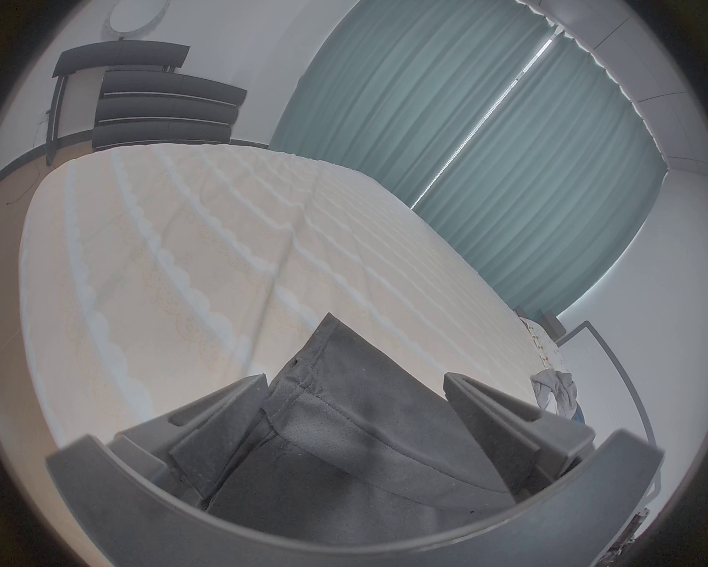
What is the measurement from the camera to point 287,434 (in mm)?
90

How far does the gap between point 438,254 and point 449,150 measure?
42.29 inches

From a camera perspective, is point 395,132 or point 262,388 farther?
point 395,132

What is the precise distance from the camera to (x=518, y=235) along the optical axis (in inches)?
48.11

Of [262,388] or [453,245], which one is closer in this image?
[262,388]

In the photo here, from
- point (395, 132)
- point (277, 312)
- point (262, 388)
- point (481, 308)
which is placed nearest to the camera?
point (262, 388)

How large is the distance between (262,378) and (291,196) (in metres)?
0.33

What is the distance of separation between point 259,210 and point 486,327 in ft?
2.09

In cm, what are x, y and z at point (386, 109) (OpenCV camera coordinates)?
(26.3, -142.8, 123.0)

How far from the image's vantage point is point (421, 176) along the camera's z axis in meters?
1.37

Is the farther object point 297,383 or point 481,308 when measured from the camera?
point 481,308

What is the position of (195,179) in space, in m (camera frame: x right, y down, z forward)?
(-0.227, -0.149, 0.206)

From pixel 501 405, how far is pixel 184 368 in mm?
169

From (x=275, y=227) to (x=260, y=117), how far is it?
6.730 feet

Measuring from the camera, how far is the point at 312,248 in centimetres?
26.0

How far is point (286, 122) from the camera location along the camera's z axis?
156.9cm

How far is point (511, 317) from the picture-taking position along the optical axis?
0.95 metres

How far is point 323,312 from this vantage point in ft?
0.65

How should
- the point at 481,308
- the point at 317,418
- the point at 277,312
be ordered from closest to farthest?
the point at 317,418 < the point at 277,312 < the point at 481,308

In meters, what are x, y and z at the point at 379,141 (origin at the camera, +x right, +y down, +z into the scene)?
(0.214, -1.185, 1.373)

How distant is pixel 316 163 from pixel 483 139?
1.34m

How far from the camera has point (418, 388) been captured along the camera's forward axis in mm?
184

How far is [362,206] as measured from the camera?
1.803ft
